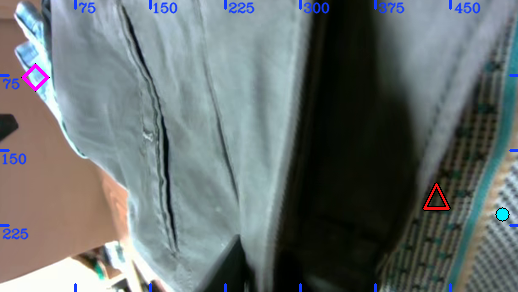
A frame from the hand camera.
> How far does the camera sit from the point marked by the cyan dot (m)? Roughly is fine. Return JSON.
{"result_m": 0.07}
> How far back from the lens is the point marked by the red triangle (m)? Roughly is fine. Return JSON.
{"result_m": 0.08}
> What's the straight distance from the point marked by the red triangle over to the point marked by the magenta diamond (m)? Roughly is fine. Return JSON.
{"result_m": 0.74}
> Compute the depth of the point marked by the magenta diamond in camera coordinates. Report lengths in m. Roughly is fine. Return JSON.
{"result_m": 0.58}
